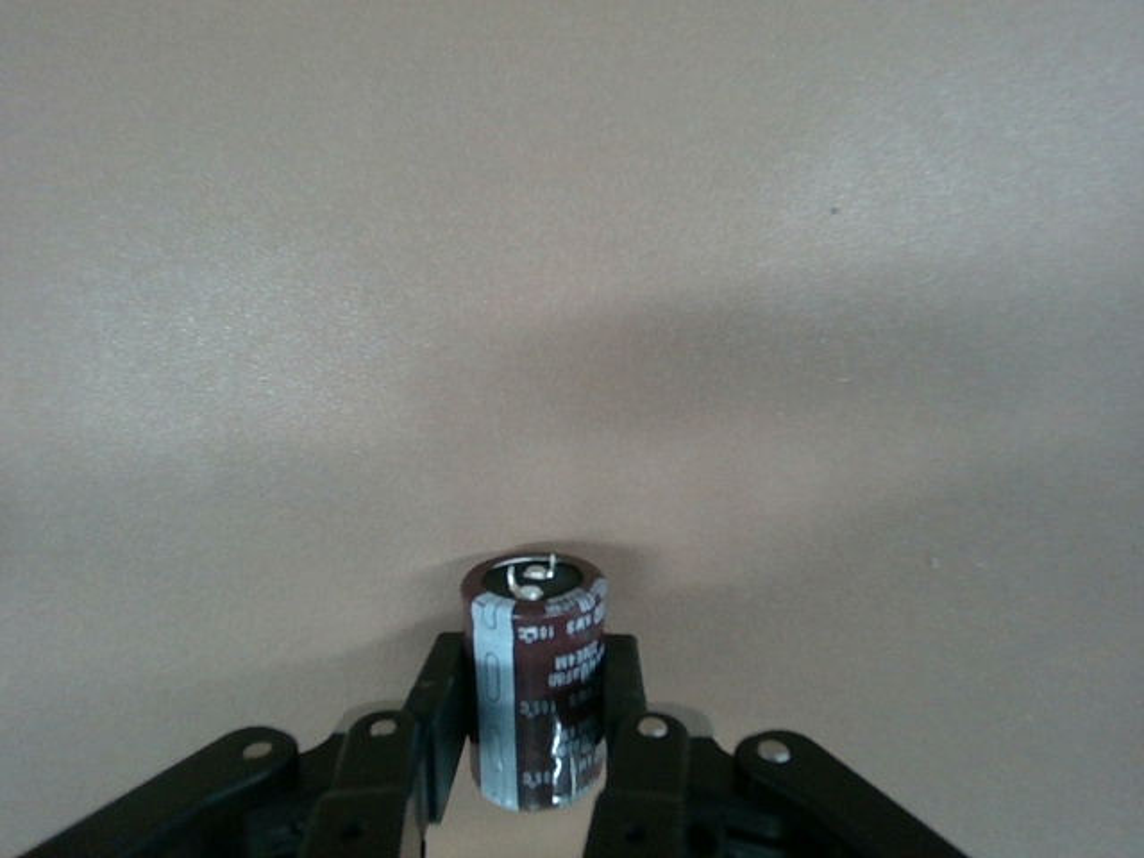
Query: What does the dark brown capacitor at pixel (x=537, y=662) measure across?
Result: 2.6 centimetres
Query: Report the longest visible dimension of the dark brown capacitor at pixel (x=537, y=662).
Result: 5.2 centimetres
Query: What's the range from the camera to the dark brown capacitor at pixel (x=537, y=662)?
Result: 13.4 centimetres
